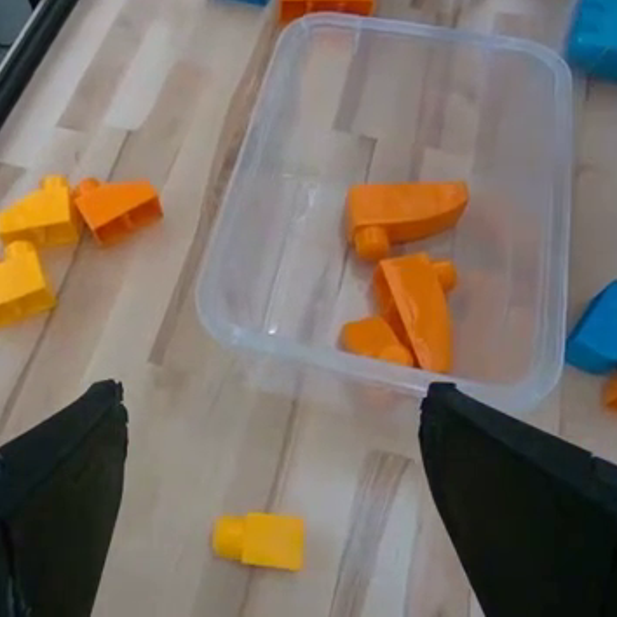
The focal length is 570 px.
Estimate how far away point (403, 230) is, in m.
0.454
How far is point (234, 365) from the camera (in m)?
0.440
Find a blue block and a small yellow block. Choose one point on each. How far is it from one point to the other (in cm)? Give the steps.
Blue block: pixel (612, 340), depth ≈ 39.5 cm
Small yellow block: pixel (260, 539), depth ≈ 35.7 cm
Offset across the image ≈ 28.0 cm
Depth offset = 39.5 − 35.7 = 3.8 cm
Distance = √(offset across the image² + depth offset²) = √(28.0² + 3.8²) = 28.3 cm
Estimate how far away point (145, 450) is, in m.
0.415
